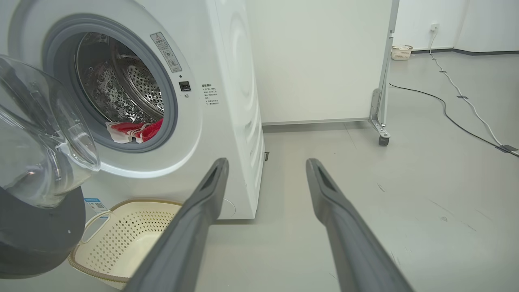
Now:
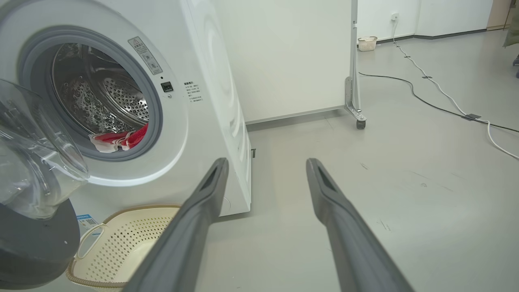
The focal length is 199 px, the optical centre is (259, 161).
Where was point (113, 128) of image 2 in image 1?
[132, 115]
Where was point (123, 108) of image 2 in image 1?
[144, 96]
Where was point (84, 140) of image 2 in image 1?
[101, 127]
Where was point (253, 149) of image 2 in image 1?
[266, 152]
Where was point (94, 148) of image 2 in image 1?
[109, 136]
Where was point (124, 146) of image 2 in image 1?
[138, 138]
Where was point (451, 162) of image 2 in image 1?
[477, 196]
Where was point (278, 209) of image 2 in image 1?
[284, 220]
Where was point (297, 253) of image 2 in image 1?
[297, 271]
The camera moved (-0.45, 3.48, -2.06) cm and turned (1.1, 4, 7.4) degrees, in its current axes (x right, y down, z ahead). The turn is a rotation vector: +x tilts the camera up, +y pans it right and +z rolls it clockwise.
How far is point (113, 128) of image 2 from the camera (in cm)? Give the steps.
In image 1: (132, 115)
Lens distortion: small
With the camera's turn undone = (132, 115) rotated by (-1.1, -4, -7.4) degrees = (107, 135)
Shift in y = 135 − 128 = 7 px, too small to triangulate
Estimated depth ≈ 62.6 cm
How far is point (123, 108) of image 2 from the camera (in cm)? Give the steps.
In image 1: (144, 96)
Lens distortion: small
With the camera's turn undone = (144, 96) rotated by (-1.1, -4, -7.4) degrees = (118, 114)
Shift in y = 114 − 108 = 6 px, too small to triangulate
Estimated depth ≈ 68.5 cm
